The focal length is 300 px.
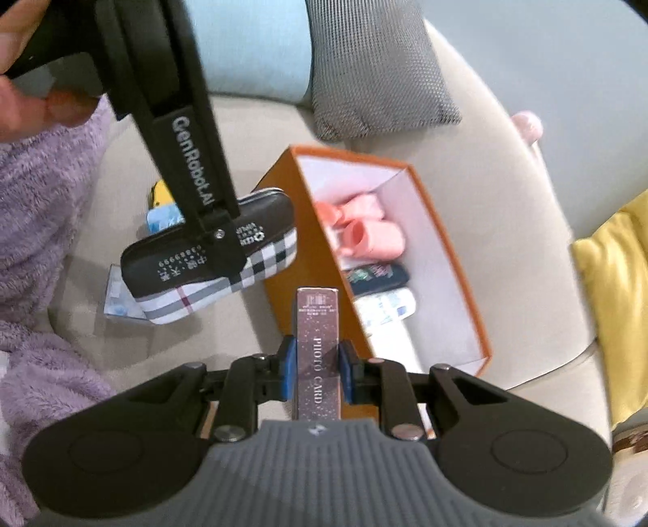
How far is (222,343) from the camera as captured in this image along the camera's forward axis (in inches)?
11.35

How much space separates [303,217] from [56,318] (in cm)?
26.2

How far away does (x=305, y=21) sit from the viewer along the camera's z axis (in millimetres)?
380

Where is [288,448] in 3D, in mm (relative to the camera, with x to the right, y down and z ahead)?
(-6, 33, 53)

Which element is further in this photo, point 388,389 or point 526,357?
point 526,357

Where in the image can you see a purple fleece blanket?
(40, 195)

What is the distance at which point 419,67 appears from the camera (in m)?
0.393

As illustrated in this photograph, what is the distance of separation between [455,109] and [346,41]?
219 mm

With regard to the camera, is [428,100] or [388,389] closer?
[388,389]

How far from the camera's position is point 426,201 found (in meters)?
0.393

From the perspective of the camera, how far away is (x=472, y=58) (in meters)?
0.539

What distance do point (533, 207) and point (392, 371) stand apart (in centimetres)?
49.6

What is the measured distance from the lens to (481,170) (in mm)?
446

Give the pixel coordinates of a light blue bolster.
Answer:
(251, 45)

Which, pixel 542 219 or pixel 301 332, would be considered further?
pixel 542 219

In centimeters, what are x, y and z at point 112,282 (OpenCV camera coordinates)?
(-18.2, 0.7, 22.8)

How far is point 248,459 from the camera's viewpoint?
4.9cm

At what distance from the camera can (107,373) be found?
9.00 inches

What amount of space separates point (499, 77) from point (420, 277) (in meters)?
0.551
